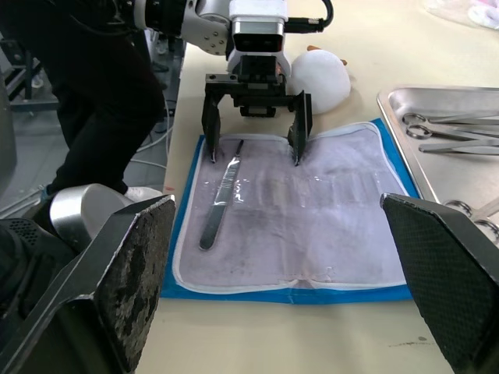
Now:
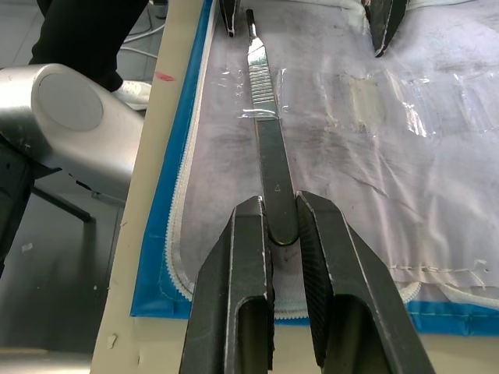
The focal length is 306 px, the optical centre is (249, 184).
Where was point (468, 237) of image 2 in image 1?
[327, 257]
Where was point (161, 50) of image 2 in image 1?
[170, 176]
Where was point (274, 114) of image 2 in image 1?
[230, 206]
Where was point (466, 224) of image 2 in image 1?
[326, 251]
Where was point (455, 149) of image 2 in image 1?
[325, 215]
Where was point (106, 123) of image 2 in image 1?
hidden
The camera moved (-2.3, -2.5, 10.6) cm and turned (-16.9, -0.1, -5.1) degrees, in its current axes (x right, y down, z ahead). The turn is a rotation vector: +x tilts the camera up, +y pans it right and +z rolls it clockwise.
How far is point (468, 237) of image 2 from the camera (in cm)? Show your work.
Match in image 1: (327, 257)
Lens distortion: small
With the camera's turn undone = (327, 257) rotated by (16.9, 0.1, 5.1) degrees = (323, 172)
Disparity in x = 323 - 468 = -145 px
Pixels from centre = 323 - 249 = 74 px
Depth = (focal length * move right - pixels from centre * move ahead) / disparity = (306 * (-2.3) - 74 * 10.6) / (-145) = (-703.8 - 784.4) / (-145) = -1488.2 / (-145) = 10.3 cm
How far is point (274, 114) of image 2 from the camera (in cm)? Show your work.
Match in image 1: (230, 206)
Lens distortion: small
With the camera's turn undone = (230, 206) rotated by (16.9, 0.1, 5.1) degrees = (232, 113)
Disparity in x = 232 - 274 = -42 px
Pixels from centre = 232 - 249 = -17 px
Depth = (focal length * move right - pixels from centre * move ahead) / disparity = (306 * (-2.3) - (-17) * 10.6) / (-42) = (-703.8 - (-180.2)) / (-42) = -523.6 / (-42) = 12.5 cm
